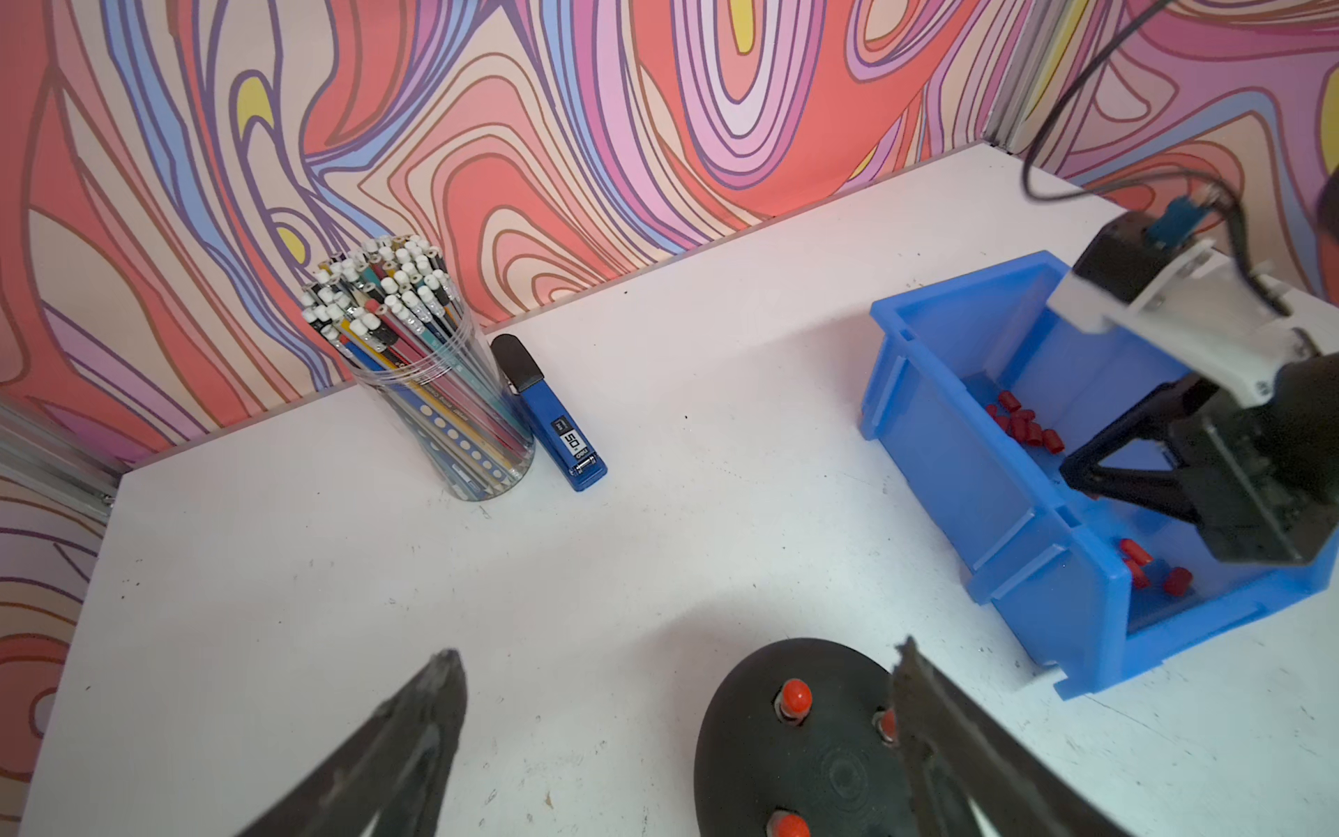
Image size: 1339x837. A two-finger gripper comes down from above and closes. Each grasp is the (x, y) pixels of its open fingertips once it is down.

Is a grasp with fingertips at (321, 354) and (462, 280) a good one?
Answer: Yes

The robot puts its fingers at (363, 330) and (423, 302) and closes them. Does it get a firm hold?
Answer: No

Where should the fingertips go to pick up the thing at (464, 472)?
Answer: [[318, 351], [463, 284]]

